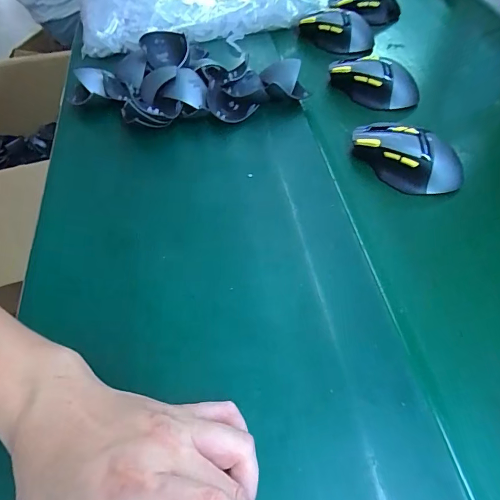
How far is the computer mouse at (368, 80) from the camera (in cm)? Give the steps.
Edge pixels: (329, 83), (416, 83)
Actual size ≈ 10.8 cm
Size in pixels = 416 - 329 = 87 px
Focal length ≈ 360 px
Depth = focal length * actual size / size in pixels = 360 * 10.8 / 87 = 44.7 cm
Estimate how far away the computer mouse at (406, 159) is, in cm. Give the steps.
Edge pixels: (351, 150), (462, 169)
Actual size ≈ 11.8 cm
Size in pixels = sqrt((462 - 351)^2 + (169 - 150)^2) = 113 px
Depth = focal length * actual size / size in pixels = 360 * 11.8 / 113 = 37.6 cm
